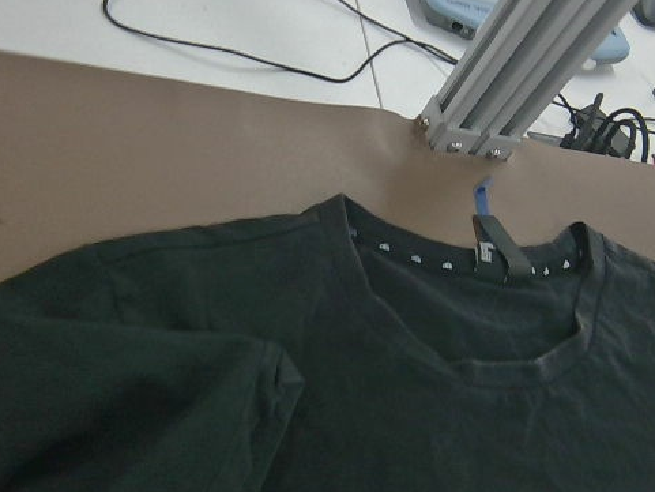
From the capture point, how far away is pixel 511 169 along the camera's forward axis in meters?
0.45

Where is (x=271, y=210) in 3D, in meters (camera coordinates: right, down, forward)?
(-0.031, -0.020, 0.356)

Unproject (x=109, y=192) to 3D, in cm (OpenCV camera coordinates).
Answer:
(-11.0, -2.7, 32.7)

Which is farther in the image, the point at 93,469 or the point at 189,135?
the point at 189,135

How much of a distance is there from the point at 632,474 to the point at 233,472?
240 millimetres

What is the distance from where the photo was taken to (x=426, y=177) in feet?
1.37

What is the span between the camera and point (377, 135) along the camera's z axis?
0.42 meters

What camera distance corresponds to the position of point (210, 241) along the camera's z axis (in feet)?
1.03

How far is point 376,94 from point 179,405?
0.28 metres

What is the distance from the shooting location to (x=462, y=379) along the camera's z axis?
347mm

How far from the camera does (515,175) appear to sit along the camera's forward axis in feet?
1.48

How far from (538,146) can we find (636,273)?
119 millimetres

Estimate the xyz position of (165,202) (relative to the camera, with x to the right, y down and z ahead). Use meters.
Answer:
(-0.084, -0.023, 0.334)

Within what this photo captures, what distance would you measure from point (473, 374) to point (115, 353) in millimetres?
191

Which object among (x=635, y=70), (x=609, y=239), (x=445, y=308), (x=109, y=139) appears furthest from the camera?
(x=635, y=70)

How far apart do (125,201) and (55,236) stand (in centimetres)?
3.8

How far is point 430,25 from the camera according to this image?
24.20 inches

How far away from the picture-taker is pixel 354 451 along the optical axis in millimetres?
303

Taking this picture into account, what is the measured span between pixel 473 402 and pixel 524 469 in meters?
0.04

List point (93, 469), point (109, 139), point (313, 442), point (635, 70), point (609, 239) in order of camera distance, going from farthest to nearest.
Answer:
point (635, 70)
point (609, 239)
point (109, 139)
point (313, 442)
point (93, 469)

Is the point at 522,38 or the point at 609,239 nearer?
the point at 522,38

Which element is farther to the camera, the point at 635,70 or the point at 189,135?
the point at 635,70

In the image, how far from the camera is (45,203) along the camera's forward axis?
31.1 cm
